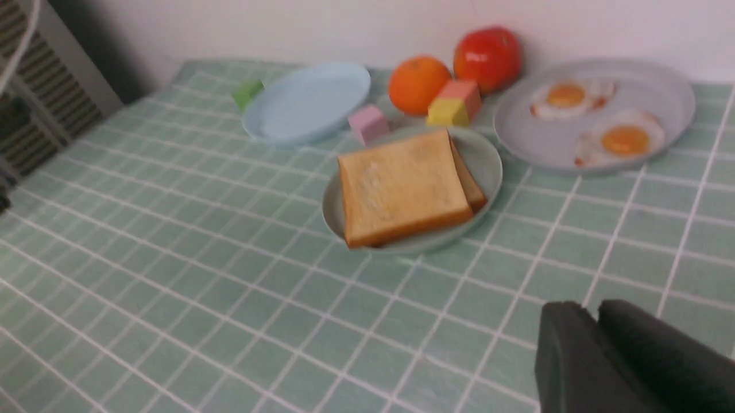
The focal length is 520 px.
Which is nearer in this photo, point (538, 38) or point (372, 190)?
point (372, 190)

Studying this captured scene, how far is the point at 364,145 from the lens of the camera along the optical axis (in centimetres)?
61.5

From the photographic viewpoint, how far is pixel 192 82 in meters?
0.97

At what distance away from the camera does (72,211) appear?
2.480ft

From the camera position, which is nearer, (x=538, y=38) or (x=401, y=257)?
(x=401, y=257)

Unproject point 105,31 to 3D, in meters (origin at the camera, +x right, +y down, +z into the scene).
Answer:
(-0.582, -0.394, 1.118)

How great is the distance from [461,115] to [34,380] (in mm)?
522

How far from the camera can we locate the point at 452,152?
525 millimetres

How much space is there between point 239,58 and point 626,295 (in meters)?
0.79

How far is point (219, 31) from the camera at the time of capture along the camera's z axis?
0.91 metres

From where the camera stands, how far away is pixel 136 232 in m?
0.66

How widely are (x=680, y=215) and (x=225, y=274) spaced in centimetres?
43.1

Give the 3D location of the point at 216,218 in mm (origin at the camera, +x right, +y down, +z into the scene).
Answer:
(-196, 3, 631)

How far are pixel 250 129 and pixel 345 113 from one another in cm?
15.6

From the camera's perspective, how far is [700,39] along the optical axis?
50.6 cm

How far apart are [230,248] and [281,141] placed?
18.6 cm

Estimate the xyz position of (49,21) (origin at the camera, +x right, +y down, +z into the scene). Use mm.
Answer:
(-677, -401, 1073)

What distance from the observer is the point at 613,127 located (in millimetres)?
519

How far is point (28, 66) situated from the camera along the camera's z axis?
1.04m

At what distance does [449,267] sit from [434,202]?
6.1 cm

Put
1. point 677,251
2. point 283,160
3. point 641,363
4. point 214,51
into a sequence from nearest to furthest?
1. point 641,363
2. point 677,251
3. point 283,160
4. point 214,51

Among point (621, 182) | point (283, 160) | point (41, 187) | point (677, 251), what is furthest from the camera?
point (41, 187)

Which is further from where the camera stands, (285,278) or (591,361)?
(285,278)
